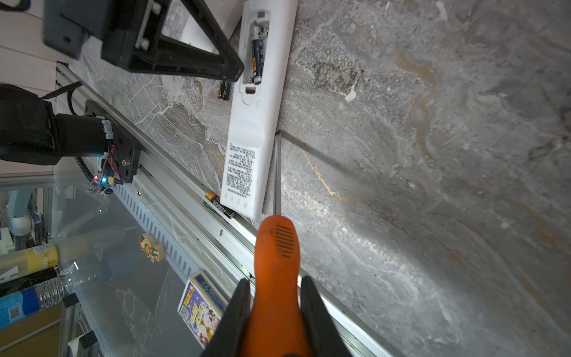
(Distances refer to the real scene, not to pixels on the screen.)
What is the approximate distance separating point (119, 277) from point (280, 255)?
1.469 feet

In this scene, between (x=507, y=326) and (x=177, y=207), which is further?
(x=177, y=207)

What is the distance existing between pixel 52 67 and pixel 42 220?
18.60 inches

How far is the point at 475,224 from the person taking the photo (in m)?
0.122

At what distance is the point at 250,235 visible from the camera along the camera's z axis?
0.706 feet

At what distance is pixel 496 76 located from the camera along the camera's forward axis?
0.113 meters

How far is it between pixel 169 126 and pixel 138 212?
0.155 m

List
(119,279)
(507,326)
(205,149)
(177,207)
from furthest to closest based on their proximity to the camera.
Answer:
(119,279) → (177,207) → (205,149) → (507,326)

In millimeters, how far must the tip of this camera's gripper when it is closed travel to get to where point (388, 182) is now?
109

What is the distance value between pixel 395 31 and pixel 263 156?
127 mm

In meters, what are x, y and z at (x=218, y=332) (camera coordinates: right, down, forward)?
(-0.018, 0.048, 0.065)

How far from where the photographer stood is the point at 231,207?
20.3 cm

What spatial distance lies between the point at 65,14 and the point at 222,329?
5.80 inches

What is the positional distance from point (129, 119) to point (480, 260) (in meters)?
0.437

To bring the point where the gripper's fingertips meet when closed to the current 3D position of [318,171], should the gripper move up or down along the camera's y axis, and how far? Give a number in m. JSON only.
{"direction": "up", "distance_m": 0.053}

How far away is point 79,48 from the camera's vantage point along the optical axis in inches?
4.06

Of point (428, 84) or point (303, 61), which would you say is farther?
point (303, 61)

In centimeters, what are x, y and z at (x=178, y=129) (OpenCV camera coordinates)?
(-12.4, -5.6, 26.3)

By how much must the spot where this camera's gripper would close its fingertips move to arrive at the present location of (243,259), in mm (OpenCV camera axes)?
(-32, 38, 129)

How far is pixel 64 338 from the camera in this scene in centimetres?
54.8

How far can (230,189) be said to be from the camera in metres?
0.202

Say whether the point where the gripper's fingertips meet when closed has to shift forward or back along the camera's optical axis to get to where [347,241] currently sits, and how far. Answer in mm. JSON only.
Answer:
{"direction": "forward", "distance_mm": 68}

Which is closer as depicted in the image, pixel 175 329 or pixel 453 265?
pixel 453 265

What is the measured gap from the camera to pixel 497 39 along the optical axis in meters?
0.112

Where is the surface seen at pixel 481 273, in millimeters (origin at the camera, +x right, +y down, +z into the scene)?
(129, 57, 122)

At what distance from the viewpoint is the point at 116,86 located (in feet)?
1.119

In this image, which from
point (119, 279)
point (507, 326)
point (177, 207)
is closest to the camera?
point (507, 326)
